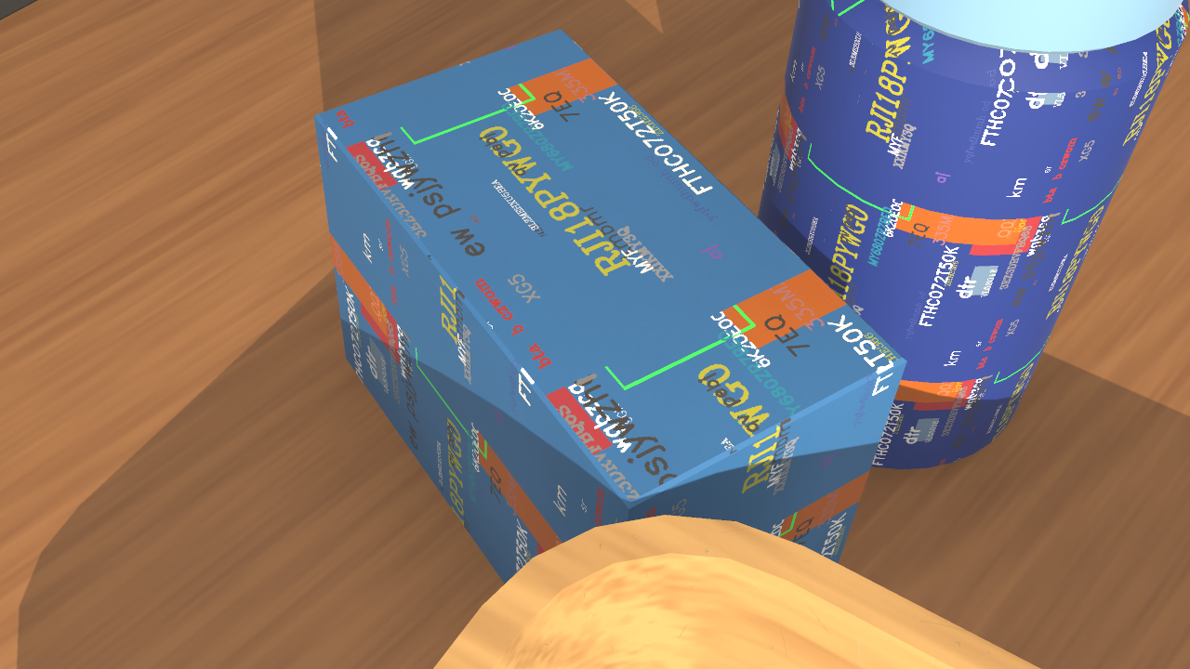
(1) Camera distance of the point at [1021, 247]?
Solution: From the viewpoint of this photo, the point at [1021, 247] is 28 cm away.
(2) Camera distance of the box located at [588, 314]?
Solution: From the viewpoint of this photo, the box located at [588, 314] is 26 cm away.
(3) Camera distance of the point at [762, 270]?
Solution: From the viewpoint of this photo, the point at [762, 270] is 27 cm away.
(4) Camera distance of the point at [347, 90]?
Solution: From the viewpoint of this photo, the point at [347, 90] is 43 cm away.
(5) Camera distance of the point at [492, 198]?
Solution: From the viewpoint of this photo, the point at [492, 198] is 28 cm away.
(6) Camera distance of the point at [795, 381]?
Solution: From the viewpoint of this photo, the point at [795, 381] is 25 cm away.
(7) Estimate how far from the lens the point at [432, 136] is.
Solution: The image puts the point at [432, 136] at a depth of 29 cm.
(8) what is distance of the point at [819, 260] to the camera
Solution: The point at [819, 260] has a depth from the camera of 30 cm.
